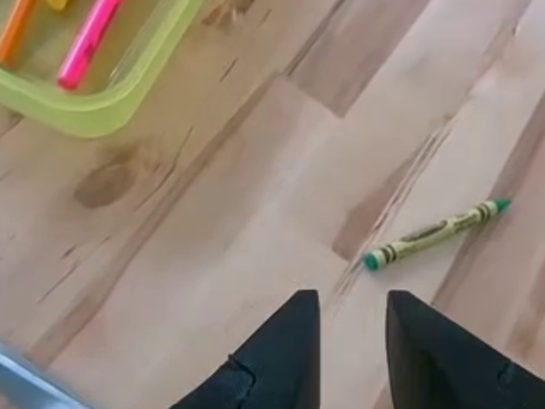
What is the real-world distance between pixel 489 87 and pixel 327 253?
146 millimetres

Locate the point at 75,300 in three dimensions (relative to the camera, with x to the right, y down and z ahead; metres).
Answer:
(-0.080, 0.040, 0.230)

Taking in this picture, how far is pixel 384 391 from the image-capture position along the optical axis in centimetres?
24.2

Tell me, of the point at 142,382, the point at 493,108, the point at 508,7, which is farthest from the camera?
the point at 508,7

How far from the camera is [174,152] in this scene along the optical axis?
10.27 inches

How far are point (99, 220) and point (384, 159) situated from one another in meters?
0.14

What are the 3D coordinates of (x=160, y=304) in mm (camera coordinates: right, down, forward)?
(-47, 42, 236)

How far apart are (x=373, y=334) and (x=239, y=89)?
136 millimetres

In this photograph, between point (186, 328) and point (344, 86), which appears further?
point (344, 86)

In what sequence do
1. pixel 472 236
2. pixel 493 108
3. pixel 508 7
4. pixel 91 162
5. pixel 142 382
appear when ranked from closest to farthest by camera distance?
pixel 142 382
pixel 91 162
pixel 472 236
pixel 493 108
pixel 508 7

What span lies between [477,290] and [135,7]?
0.22 meters

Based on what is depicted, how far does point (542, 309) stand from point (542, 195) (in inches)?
2.56

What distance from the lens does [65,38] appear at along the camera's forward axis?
0.27 m

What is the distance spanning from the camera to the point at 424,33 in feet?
1.04

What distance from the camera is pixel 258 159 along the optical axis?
0.881ft

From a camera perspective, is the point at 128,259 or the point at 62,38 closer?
the point at 128,259

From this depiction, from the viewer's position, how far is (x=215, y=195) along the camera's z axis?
0.846ft

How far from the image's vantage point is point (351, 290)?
0.26 metres

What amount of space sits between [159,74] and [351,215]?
11.5 cm

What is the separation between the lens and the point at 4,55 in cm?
25.4

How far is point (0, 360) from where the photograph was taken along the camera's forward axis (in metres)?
0.21

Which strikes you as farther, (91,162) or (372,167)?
(372,167)

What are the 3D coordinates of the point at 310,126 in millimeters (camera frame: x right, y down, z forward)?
(20, -39, 280)
